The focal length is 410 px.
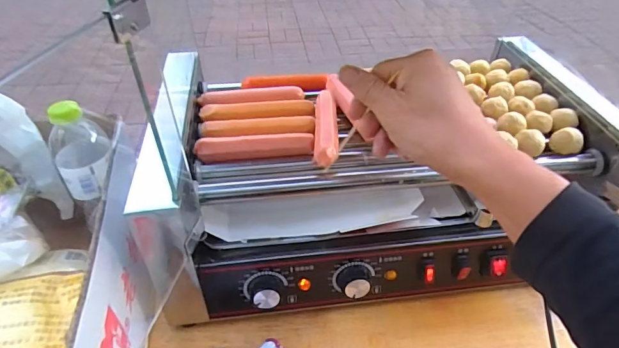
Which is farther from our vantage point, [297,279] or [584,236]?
[297,279]

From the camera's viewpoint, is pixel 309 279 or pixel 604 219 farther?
pixel 309 279

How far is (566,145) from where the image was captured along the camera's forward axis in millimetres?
483

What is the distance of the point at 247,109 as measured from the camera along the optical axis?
52.1 cm

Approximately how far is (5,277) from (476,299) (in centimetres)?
55.3

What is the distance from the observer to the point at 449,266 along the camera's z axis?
50.3 centimetres

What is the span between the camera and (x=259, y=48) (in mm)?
2474

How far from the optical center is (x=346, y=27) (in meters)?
2.70

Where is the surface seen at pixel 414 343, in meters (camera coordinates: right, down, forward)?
(0.129, 0.210, 0.504)

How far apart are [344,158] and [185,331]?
294 mm

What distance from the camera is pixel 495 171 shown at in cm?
28.0

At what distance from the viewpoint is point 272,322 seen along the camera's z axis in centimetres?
51.8

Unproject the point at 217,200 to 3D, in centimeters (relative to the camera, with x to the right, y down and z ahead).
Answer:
(-10.3, 3.0, 45.3)

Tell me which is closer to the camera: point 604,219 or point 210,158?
point 604,219

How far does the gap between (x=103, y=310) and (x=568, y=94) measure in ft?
1.92

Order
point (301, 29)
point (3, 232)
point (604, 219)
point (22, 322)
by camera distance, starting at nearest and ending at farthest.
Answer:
1. point (604, 219)
2. point (22, 322)
3. point (3, 232)
4. point (301, 29)

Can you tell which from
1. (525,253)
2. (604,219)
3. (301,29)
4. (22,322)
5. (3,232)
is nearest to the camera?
(604,219)

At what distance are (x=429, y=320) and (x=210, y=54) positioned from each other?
2.17m

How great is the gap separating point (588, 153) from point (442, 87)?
0.991ft

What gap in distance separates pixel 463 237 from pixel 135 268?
1.239 feet

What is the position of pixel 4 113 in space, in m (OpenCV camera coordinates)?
(-0.351, -0.069, 0.468)

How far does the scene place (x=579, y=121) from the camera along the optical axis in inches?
20.17

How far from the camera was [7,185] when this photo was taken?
504 millimetres
